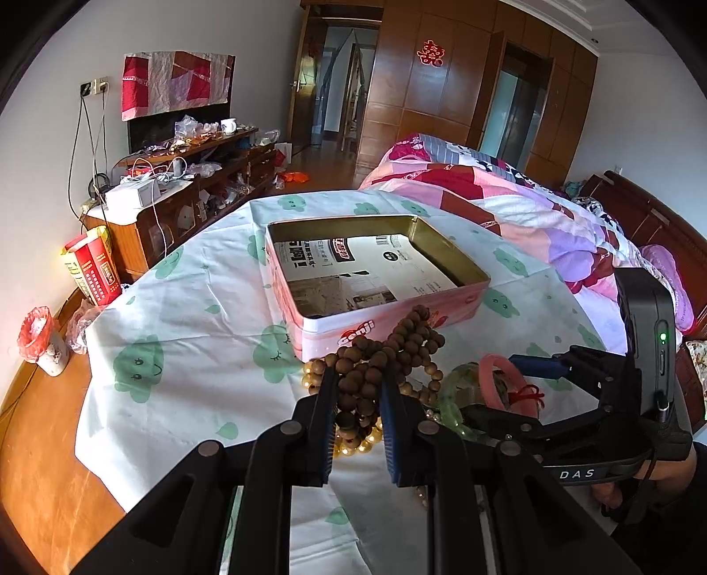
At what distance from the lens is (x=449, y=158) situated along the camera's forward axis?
1180 millimetres

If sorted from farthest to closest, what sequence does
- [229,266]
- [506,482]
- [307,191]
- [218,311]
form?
[307,191]
[229,266]
[218,311]
[506,482]

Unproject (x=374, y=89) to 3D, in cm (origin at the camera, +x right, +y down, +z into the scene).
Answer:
(20.3, -234.8, 228.3)

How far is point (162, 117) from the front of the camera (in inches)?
34.58

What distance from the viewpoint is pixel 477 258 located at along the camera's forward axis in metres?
0.37

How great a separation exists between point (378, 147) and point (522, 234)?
267.4 cm

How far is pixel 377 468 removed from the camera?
0.485 ft

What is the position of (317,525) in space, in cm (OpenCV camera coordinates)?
(-2.1, 11.9, 11.0)

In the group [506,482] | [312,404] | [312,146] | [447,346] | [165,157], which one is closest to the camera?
[506,482]

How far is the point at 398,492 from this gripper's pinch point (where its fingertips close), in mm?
84

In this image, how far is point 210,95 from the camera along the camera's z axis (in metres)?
1.11

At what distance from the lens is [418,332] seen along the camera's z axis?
144mm

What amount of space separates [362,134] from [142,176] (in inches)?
98.56

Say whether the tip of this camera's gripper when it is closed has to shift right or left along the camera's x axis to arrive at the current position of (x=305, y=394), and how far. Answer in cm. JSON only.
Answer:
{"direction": "left", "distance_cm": 3.5}

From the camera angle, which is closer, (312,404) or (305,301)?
(312,404)

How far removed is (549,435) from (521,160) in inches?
139.10

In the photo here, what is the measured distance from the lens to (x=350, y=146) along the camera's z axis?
3670mm

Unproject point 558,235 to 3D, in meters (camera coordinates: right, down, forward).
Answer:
(0.587, -0.200, 0.613)

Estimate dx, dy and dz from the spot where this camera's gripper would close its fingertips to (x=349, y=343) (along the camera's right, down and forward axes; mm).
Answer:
(-5, -6, 71)

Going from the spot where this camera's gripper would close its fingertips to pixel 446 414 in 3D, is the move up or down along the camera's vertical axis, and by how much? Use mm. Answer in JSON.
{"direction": "down", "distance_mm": 37}

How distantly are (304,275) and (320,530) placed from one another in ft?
0.75

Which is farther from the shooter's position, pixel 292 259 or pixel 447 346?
pixel 292 259

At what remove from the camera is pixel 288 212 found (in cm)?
36.4

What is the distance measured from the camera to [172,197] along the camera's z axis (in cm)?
87.2

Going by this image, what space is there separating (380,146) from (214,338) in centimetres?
314.5

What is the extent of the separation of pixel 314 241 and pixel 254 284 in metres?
0.09

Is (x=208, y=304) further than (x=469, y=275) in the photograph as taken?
No
